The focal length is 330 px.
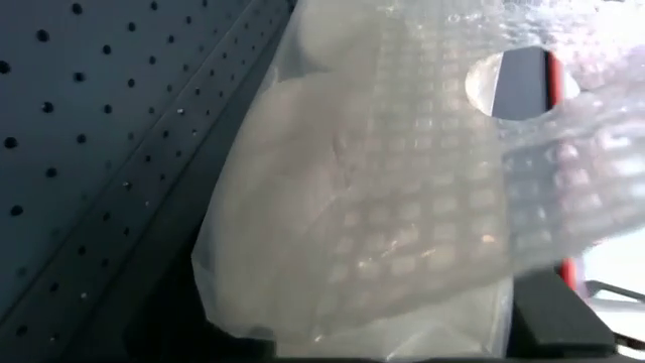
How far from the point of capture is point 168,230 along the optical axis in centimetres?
25.8

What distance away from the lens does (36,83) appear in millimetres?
170

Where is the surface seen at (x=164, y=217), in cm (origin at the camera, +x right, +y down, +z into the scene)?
(-12.5, 2.4, 26.3)

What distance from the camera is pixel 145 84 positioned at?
231mm

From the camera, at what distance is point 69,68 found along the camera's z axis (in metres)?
0.183

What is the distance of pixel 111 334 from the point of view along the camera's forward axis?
0.221 metres

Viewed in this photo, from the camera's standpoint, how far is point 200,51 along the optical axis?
27.3 centimetres

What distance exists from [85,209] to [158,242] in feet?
0.191

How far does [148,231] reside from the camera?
25.6 centimetres

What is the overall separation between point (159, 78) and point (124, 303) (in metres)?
0.161

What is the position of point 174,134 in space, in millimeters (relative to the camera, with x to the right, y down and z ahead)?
(-118, -42, 265)

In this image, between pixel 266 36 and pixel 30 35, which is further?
pixel 266 36

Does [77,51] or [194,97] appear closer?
[77,51]

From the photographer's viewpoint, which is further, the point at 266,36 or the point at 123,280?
the point at 266,36

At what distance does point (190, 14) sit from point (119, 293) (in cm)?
21.3

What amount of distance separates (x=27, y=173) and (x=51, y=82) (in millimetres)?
50

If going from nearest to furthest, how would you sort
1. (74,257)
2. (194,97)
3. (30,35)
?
1. (30,35)
2. (74,257)
3. (194,97)

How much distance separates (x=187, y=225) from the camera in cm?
25.9

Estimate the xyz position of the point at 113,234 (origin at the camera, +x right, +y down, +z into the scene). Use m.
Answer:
(-0.145, 0.033, 0.230)

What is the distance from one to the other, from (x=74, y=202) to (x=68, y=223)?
0.013m

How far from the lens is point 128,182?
0.234 m

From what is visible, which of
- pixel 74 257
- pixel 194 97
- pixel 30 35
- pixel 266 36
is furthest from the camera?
pixel 266 36

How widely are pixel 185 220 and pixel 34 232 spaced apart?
94mm
